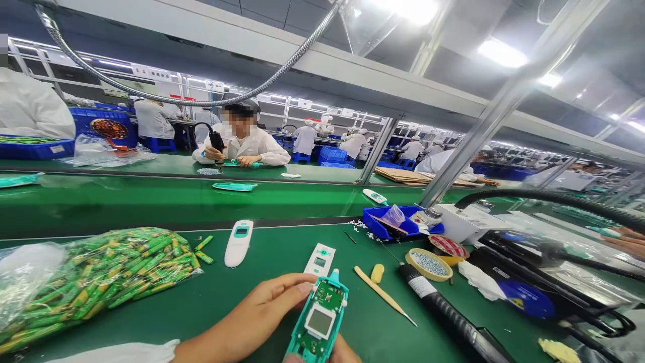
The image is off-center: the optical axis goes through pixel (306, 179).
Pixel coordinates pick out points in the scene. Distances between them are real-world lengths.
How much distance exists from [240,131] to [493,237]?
3.462 ft

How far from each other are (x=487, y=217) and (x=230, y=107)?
1.13 metres

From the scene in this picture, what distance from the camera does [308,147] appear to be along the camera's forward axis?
338.0cm

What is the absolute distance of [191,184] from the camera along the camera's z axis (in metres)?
0.81

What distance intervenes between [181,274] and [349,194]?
765mm

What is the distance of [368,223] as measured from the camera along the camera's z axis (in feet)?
1.53

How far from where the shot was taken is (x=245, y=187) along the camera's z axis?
1.888 ft

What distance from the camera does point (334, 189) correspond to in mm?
816

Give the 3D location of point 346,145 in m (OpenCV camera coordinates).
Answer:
(0.943, -1.073, 3.710)

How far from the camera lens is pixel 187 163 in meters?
0.80

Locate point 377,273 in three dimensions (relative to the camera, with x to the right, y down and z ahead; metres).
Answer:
(0.141, 0.248, 0.308)

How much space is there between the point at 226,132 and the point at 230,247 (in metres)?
0.83

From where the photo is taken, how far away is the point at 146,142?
273.6 cm

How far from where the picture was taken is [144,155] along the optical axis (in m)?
0.75

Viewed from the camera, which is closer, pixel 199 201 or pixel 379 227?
pixel 379 227

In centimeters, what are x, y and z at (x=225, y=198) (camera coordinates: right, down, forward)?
(-39.3, 11.9, 75.3)

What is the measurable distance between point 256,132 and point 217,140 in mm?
376

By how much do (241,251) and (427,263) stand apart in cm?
42.4

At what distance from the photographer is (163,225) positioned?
76.9 centimetres
